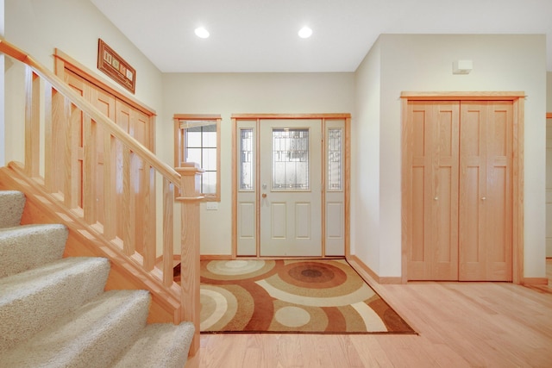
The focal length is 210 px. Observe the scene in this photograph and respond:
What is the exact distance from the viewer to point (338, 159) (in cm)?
323

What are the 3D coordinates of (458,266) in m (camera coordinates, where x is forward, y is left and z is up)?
(2.40, -2.04, -0.93)

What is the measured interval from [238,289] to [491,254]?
2823 millimetres

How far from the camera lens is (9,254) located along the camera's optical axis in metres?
1.05

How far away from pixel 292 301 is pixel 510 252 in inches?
98.5

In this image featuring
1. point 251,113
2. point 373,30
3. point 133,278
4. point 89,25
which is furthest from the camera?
point 251,113

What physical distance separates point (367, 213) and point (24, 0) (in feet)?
11.4

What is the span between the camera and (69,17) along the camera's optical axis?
5.73ft

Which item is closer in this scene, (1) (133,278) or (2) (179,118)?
(1) (133,278)

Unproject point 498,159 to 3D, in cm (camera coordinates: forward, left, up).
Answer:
(240, -249, 27)

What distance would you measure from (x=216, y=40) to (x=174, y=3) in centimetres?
54

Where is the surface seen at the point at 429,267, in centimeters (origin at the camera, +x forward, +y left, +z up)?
(240, -172, -93)

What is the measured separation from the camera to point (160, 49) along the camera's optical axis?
2.65m

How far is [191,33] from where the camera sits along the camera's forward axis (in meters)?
2.36

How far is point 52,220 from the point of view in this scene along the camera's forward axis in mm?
1319

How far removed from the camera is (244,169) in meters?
3.24

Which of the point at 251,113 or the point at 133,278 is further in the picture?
the point at 251,113

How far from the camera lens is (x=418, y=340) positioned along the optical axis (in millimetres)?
1518

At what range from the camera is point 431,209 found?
240 centimetres

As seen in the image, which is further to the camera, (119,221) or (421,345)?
(119,221)

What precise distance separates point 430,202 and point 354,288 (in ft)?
4.19

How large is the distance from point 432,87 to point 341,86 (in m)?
1.16

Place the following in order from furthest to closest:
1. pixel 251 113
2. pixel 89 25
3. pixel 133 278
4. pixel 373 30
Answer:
1. pixel 251 113
2. pixel 373 30
3. pixel 89 25
4. pixel 133 278
